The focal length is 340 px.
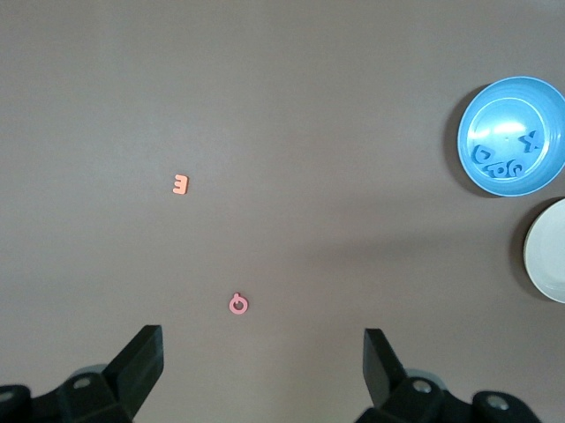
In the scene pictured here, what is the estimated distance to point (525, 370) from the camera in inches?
25.55

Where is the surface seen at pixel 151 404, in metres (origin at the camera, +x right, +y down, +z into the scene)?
(-0.254, 0.358, 0.643)

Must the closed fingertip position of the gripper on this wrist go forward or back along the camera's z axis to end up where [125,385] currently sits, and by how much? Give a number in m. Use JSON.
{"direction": "back", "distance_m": 0.047}

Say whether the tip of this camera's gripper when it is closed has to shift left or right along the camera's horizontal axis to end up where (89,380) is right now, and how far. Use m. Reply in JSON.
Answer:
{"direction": "left", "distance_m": 0.052}

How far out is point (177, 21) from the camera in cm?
56.1

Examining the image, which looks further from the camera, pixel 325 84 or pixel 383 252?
pixel 383 252

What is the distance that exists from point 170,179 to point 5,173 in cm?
28.4

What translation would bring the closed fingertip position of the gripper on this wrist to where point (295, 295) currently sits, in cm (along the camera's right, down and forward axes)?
(2.9, 8.4, 45.8)

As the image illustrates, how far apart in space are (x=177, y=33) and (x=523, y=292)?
0.767m

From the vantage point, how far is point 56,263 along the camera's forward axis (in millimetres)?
606

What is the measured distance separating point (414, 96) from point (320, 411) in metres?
0.604

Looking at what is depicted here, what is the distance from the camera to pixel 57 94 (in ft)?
1.873

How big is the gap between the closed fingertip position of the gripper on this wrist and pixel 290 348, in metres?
0.506

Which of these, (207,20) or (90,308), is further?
(90,308)

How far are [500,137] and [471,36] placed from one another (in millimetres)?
178

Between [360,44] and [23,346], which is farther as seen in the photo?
[23,346]

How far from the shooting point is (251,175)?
59.4 cm

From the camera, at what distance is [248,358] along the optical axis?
2.084 feet

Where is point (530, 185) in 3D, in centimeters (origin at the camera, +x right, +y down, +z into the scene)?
(42.3, -5.2, 58.6)

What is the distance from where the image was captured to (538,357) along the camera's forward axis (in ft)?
2.120

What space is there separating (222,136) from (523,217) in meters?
0.555

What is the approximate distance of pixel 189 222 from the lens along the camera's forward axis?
60.2cm

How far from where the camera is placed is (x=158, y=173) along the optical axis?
59.0cm

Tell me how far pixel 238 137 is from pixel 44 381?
0.578 metres

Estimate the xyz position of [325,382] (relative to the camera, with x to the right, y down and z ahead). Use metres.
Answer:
(0.076, 0.316, 0.644)
